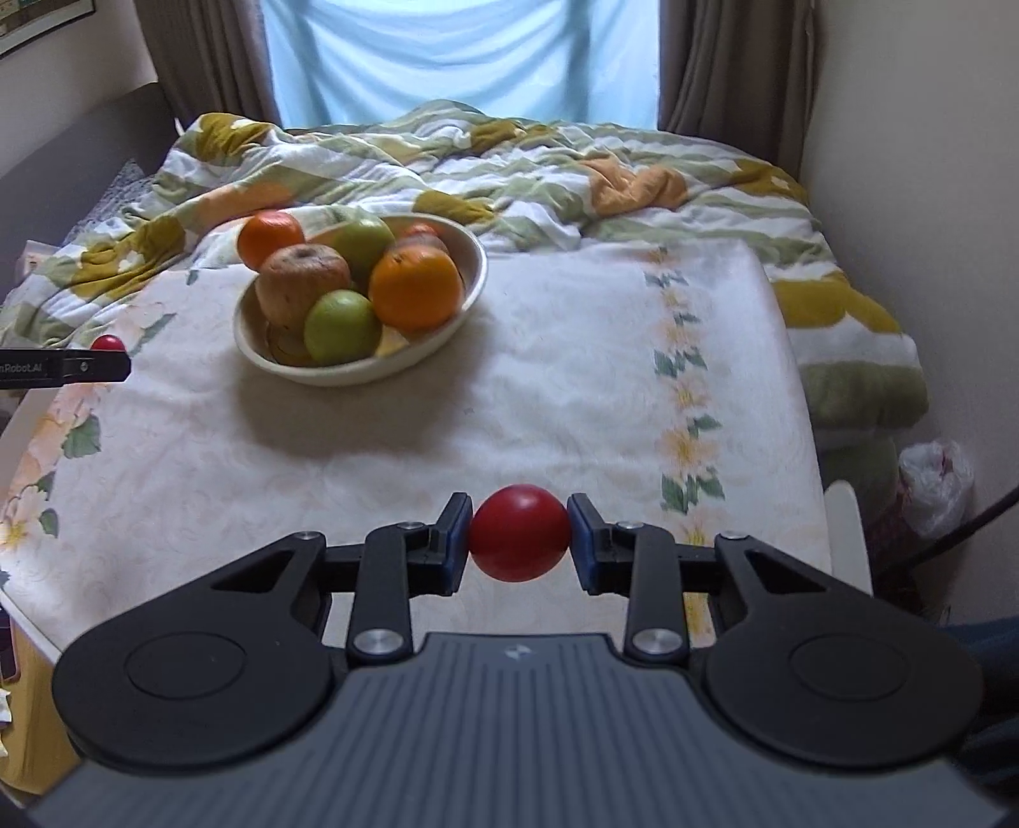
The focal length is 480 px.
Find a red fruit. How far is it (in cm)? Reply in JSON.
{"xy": [521, 527], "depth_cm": 11.9}
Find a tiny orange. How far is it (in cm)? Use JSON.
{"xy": [270, 231], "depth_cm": 31.2}
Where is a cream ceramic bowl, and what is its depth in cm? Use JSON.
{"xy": [469, 256], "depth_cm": 34.5}
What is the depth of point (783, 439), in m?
0.24
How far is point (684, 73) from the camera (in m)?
1.04
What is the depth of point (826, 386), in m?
0.43
